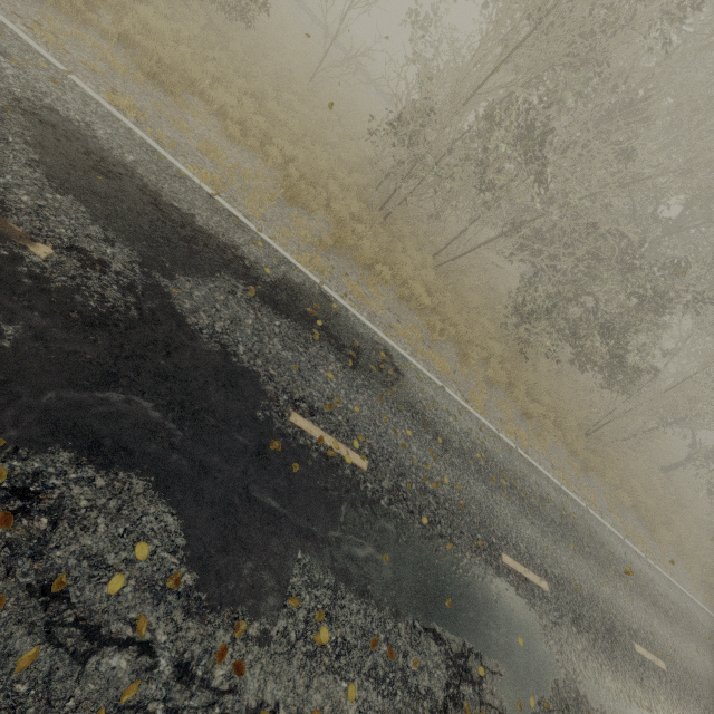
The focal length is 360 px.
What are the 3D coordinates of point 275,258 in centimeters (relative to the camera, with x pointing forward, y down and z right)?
(719, -199, -165)

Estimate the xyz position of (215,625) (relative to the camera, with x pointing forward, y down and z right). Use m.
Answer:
(3.38, 2.54, -1.34)

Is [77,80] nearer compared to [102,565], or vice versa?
[102,565]

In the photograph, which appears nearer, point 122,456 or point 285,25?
point 122,456

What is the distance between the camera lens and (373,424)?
6.35m

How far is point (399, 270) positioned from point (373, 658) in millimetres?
9348

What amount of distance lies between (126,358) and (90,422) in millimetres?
834

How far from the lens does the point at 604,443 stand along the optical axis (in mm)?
17578

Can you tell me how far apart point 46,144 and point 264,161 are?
5.43 metres

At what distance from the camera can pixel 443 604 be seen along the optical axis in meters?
5.26

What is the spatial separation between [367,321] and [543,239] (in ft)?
31.2

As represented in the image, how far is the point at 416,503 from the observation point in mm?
5992

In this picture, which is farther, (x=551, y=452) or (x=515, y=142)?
(x=551, y=452)

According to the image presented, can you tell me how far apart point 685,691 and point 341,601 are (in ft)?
35.5

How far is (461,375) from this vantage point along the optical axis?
10.6m

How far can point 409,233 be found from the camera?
1438 centimetres

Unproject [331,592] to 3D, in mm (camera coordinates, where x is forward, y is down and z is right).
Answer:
(4258, 2814, -299)

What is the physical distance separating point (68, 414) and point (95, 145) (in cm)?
458

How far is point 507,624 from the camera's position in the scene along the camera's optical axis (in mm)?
5914

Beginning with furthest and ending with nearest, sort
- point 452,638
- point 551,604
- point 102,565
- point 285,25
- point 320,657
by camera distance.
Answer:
point 285,25 → point 551,604 → point 452,638 → point 320,657 → point 102,565

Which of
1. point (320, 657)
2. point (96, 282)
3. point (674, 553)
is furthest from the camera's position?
point (674, 553)

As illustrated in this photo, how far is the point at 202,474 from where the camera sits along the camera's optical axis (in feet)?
13.0

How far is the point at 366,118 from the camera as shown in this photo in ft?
65.0
